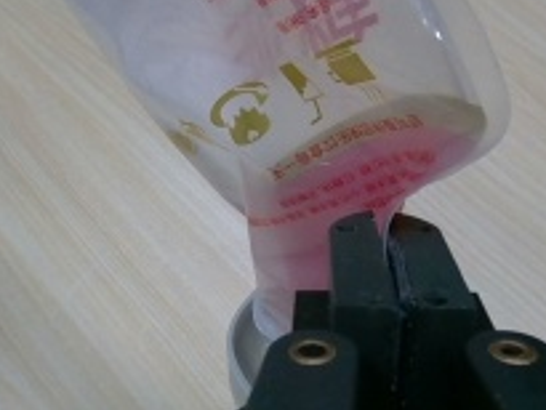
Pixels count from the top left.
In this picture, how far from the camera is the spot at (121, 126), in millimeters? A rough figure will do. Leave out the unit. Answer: 380
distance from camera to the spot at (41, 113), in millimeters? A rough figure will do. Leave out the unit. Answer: 384
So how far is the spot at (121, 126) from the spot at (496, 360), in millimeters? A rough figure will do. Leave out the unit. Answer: 343
